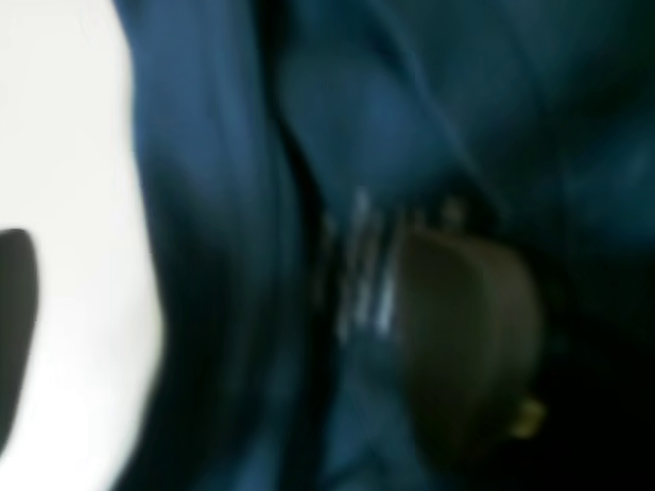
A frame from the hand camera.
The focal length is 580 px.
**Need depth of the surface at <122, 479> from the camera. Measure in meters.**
0.129

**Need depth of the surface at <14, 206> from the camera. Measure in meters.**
0.144

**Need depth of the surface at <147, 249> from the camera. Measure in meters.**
0.137

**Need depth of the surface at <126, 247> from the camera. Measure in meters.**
0.141

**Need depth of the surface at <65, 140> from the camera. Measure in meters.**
0.147

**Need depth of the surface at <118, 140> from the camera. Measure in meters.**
0.144

